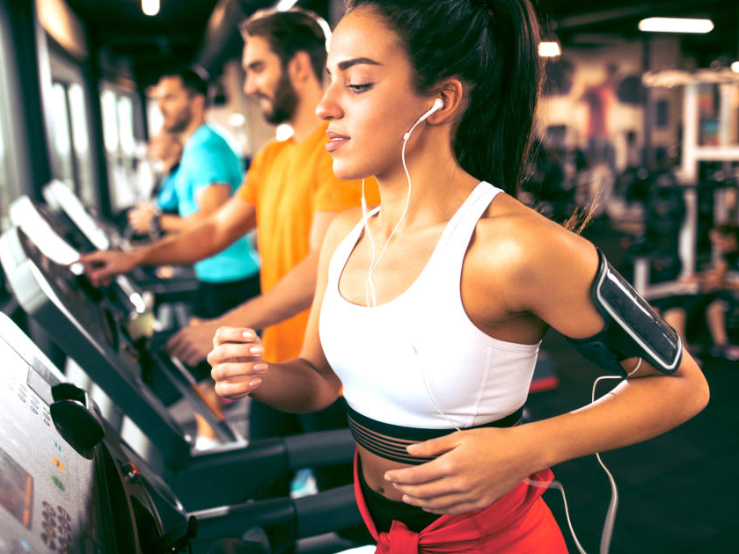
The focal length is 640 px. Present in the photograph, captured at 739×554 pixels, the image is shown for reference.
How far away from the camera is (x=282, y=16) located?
1.95 metres

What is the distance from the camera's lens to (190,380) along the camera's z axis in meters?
1.95

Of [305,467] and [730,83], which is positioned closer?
[305,467]

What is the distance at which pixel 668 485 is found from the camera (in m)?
3.09

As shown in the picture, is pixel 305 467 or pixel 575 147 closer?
pixel 305 467

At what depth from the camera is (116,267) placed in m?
1.69

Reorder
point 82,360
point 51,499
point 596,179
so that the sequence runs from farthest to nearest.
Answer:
point 596,179, point 82,360, point 51,499

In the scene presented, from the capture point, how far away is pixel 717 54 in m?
13.1

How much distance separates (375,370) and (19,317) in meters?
3.57

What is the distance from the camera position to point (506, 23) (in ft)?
3.02

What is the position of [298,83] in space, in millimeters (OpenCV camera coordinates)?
(-223, -603, 1987)

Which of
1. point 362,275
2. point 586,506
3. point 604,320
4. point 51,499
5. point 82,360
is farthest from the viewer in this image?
point 586,506

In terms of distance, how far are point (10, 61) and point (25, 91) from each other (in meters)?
0.23

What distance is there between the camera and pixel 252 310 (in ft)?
5.11

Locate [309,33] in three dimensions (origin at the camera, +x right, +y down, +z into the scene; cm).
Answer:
(-19, -76, 198)

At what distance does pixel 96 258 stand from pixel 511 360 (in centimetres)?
126

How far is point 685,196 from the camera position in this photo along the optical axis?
20.6 feet

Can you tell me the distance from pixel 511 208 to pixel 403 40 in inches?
10.5

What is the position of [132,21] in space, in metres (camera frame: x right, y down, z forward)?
(-3.95, -4.26, 10.40)

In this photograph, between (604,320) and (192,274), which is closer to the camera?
(604,320)

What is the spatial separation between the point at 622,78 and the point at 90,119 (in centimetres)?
939

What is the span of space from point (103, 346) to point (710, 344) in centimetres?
496

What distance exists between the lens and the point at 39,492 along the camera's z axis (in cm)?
57
